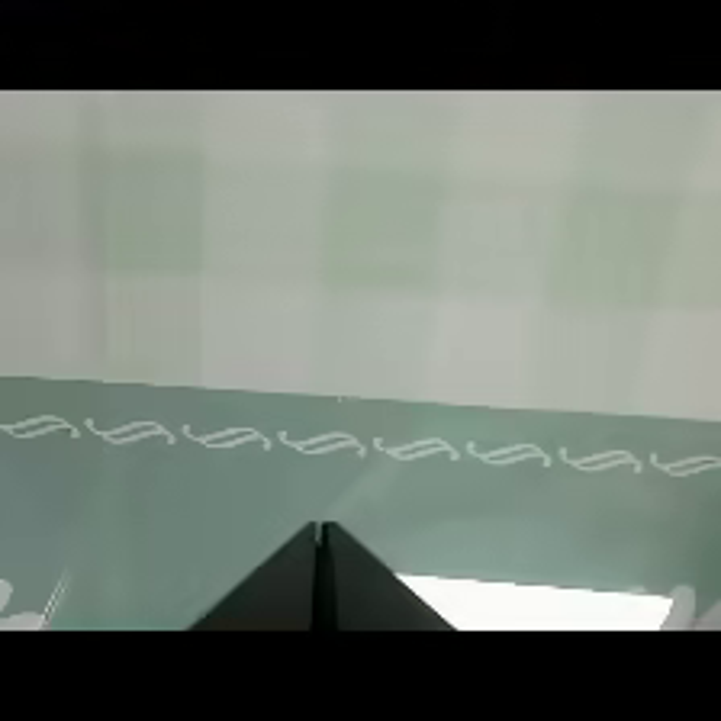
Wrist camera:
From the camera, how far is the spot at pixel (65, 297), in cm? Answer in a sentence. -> Measured from the camera, the spot at pixel (65, 297) is 26.8 centimetres away.
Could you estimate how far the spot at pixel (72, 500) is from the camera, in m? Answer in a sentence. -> The spot at pixel (72, 500) sits 0.299 metres from the camera.
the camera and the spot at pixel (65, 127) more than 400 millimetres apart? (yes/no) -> No
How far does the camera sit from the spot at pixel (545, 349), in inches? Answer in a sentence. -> The camera is separated from the spot at pixel (545, 349) by 11.1 inches.
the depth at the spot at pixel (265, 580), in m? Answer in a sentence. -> In camera coordinates, the spot at pixel (265, 580) has a depth of 0.152 metres.
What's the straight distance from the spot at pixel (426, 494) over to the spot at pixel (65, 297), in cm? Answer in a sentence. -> The straight-line distance between the spot at pixel (426, 494) and the spot at pixel (65, 297) is 16.0 centimetres.
